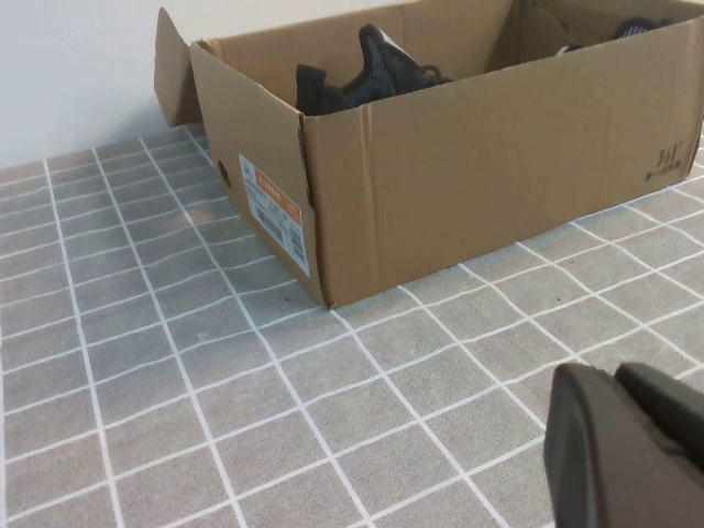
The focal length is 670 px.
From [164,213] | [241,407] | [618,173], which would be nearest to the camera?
[241,407]

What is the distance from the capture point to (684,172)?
1.696 ft

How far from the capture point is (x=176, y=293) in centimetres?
45.4

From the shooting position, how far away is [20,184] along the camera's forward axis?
64.0 centimetres

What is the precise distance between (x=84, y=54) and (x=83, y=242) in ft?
0.76

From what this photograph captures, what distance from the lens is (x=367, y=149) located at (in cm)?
37.2

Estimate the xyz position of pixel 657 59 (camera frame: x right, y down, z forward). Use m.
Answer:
(0.202, -0.144, 0.441)

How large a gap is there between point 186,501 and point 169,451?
1.34 inches

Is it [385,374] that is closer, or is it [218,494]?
[218,494]

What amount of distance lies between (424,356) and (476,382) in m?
0.03

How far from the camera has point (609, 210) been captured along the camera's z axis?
1.618ft

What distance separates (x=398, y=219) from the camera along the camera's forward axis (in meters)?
0.41

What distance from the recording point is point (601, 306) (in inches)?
15.65

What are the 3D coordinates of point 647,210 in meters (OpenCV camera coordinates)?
(0.216, -0.049, 0.487)

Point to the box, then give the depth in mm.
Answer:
(494,176), 426 mm

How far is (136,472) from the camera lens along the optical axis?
322mm

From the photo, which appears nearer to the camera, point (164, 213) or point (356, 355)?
point (356, 355)

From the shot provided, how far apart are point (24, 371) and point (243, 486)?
174 millimetres
